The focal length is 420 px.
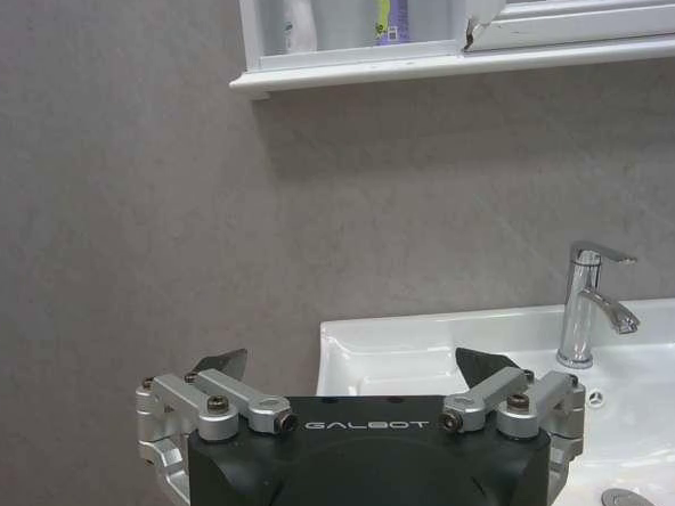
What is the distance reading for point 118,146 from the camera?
0.614 metres

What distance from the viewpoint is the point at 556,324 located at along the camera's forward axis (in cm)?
67.6

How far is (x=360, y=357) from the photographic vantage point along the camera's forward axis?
26.30 inches

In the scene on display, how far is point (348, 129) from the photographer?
61.3 centimetres

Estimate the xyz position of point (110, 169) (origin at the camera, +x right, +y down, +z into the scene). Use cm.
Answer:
(-35.7, -13.2, 62.4)

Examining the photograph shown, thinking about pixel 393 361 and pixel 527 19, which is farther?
pixel 393 361

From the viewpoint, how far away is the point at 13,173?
2.044 feet

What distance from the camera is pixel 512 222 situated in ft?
2.155

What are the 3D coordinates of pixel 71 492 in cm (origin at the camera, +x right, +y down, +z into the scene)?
(-52.5, 47.4, 78.9)

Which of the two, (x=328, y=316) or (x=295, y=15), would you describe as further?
(x=328, y=316)

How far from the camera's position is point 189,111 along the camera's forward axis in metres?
0.602

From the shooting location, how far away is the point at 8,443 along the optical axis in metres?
0.755

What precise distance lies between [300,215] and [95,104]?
35.4 centimetres

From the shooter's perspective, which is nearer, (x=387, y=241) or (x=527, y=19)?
(x=527, y=19)

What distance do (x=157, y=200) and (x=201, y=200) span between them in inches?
2.76

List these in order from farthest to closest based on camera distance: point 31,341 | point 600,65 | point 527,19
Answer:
point 31,341 → point 600,65 → point 527,19

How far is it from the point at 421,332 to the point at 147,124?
53.9cm

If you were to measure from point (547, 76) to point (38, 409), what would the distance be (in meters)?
1.029

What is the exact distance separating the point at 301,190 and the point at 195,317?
28.4 cm

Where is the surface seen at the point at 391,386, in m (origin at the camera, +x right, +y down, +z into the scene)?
(0.082, 0.202, 0.628)

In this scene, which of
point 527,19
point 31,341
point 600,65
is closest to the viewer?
point 527,19

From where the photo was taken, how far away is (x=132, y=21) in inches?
22.25

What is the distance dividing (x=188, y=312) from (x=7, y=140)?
0.391 m
